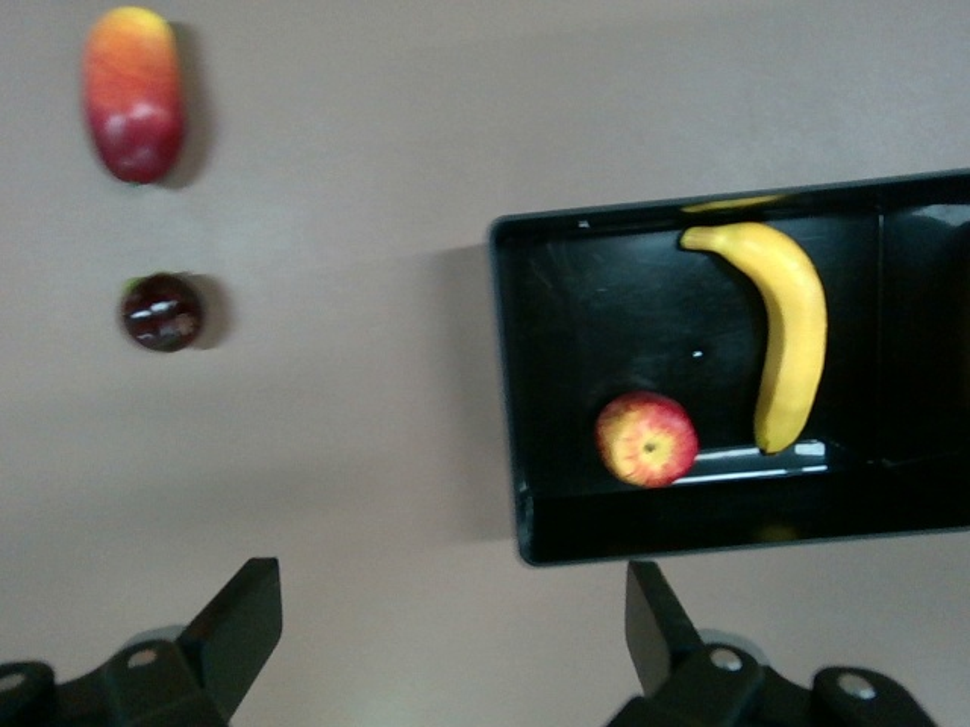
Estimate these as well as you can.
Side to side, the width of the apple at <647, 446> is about 6.9 centimeters.
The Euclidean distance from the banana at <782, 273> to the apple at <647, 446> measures 16.2 centimeters.
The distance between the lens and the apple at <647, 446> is 42.7 centimeters.
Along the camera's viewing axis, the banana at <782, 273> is 43.0 centimeters out.
